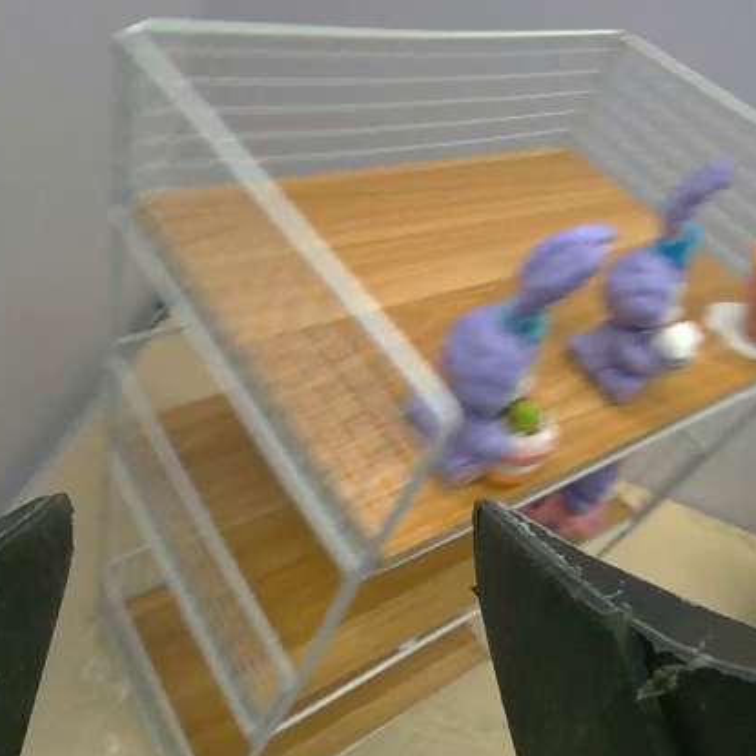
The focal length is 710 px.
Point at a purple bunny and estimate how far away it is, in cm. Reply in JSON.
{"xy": [492, 339], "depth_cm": 21.2}
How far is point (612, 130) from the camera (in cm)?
42.9
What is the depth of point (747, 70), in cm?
54.3
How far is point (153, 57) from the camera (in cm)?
25.3
